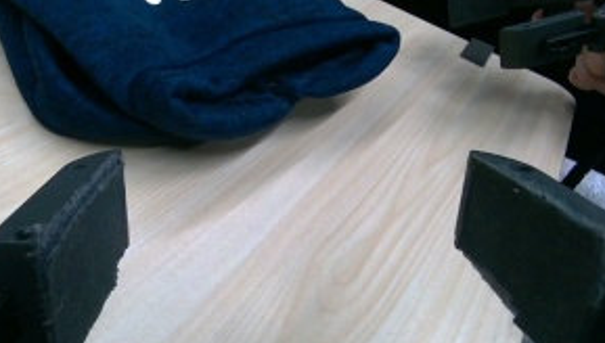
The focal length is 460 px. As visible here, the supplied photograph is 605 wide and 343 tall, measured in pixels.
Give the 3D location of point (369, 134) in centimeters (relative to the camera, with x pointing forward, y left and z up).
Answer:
(26.8, -3.8, 2.1)

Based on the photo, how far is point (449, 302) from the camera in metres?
0.199

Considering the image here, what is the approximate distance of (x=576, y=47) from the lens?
0.250m

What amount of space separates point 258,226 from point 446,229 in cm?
9.4

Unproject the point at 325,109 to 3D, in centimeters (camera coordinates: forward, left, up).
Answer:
(27.4, -1.3, 3.7)

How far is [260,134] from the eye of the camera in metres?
0.240

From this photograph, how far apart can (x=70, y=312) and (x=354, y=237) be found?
0.152 metres

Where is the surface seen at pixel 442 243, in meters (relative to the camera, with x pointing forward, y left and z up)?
(0.222, -0.065, -0.033)

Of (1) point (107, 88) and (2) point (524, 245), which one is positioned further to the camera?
(1) point (107, 88)

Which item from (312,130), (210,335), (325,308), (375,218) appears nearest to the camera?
(210,335)

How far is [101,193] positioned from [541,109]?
0.346 m

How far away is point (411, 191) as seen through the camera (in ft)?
0.798

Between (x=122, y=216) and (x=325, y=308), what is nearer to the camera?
(x=122, y=216)

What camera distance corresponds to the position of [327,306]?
180mm

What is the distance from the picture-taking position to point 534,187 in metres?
0.083

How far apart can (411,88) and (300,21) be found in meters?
0.107

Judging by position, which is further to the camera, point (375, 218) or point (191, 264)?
point (375, 218)

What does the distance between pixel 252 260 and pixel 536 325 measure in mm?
119

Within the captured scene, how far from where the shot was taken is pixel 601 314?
0.072 meters

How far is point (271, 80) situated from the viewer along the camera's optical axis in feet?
0.739

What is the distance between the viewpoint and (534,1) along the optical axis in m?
0.313

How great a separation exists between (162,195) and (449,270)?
131mm

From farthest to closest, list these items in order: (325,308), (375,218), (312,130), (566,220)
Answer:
(312,130) → (375,218) → (325,308) → (566,220)
